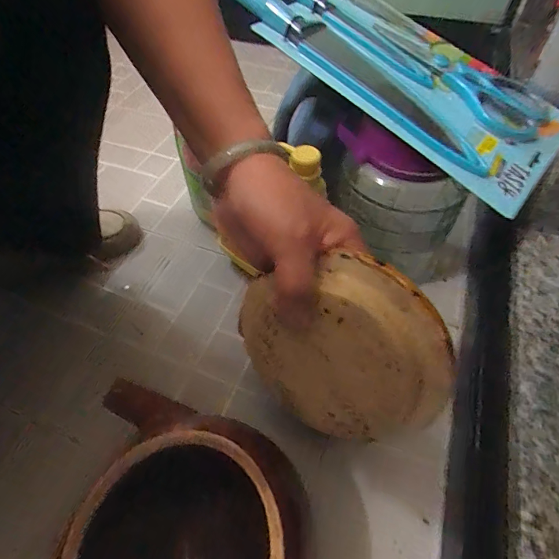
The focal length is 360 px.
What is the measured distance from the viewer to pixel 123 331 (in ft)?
1.597

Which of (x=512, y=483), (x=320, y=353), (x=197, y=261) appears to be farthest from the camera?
(x=197, y=261)

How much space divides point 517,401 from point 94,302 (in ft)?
1.655

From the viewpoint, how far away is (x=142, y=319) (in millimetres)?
498

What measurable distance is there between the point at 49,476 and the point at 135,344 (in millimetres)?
160

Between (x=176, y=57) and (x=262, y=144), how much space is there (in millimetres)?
84

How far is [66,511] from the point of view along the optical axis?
0.390 metres

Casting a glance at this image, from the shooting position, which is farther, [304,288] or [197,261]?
[197,261]

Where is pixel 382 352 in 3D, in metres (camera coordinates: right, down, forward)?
(0.057, 0.040, 0.202)

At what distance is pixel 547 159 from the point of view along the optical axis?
0.342 m

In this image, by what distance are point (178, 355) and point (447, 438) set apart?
32.6 cm

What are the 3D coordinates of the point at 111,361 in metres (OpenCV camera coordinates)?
(-0.215, 0.105, 0.470)

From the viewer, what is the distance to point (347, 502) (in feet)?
1.223

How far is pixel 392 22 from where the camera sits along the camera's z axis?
419 millimetres

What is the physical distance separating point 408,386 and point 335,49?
34.7 cm

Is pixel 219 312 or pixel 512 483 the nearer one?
pixel 512 483

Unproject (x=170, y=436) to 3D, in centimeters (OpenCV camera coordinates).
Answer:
(-8.2, 11.8, 28.0)

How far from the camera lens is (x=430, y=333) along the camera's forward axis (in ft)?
0.652

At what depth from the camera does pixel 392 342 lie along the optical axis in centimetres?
19.8

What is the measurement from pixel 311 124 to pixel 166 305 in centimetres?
32.7

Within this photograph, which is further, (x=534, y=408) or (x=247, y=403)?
(x=247, y=403)

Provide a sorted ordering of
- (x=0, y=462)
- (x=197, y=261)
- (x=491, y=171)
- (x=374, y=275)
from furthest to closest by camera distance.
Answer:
(x=197, y=261) → (x=0, y=462) → (x=491, y=171) → (x=374, y=275)

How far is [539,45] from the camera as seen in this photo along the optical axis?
72.3 centimetres
